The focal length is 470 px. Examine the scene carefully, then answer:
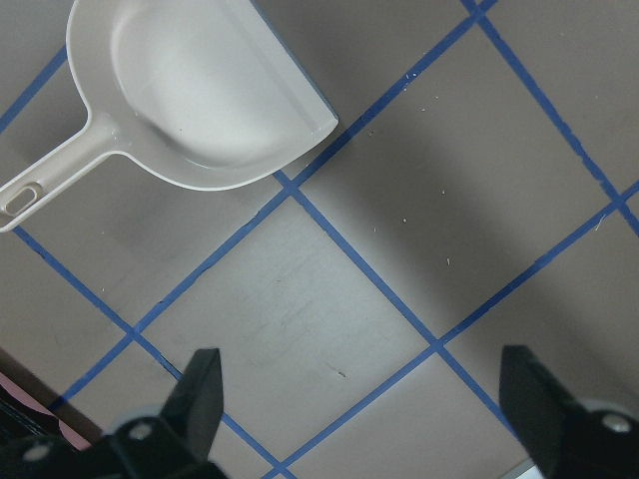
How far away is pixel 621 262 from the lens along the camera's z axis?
0.493m

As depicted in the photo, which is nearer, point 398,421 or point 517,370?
point 517,370

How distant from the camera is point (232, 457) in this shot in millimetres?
555

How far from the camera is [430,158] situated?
18.31 inches

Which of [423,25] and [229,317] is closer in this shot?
[423,25]

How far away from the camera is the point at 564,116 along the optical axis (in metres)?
0.455

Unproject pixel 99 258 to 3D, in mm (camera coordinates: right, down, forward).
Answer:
(-241, 21, 492)

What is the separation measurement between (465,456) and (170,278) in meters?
0.401

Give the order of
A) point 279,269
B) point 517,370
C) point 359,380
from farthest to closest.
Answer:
1. point 359,380
2. point 279,269
3. point 517,370

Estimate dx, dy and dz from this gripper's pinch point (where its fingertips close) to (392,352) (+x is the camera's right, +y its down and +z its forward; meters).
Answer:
(0.061, 0.089, 0.361)

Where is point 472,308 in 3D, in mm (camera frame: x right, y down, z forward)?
(157, 76, 506)

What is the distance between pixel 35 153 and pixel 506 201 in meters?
0.477

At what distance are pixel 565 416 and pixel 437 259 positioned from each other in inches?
15.40

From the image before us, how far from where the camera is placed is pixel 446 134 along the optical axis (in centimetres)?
45.9

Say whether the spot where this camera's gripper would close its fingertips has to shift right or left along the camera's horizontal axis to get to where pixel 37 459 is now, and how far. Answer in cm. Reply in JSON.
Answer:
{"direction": "left", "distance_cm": 6.6}

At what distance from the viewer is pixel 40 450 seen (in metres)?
0.089

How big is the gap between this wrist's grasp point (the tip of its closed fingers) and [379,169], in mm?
330

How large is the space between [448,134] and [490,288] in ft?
0.563

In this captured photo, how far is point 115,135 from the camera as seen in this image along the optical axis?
43.2 centimetres

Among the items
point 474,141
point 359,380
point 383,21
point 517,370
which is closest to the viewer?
point 517,370

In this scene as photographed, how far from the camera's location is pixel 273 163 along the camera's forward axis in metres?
0.445

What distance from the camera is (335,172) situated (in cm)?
46.9

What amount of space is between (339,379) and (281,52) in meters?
0.352

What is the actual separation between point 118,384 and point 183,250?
181mm

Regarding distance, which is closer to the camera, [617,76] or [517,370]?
[517,370]

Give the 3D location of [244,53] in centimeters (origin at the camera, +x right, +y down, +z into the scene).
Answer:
(-7.8, -17.4, 43.7)

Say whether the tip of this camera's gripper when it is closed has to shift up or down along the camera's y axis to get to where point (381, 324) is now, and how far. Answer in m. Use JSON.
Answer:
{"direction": "down", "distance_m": 0.056}
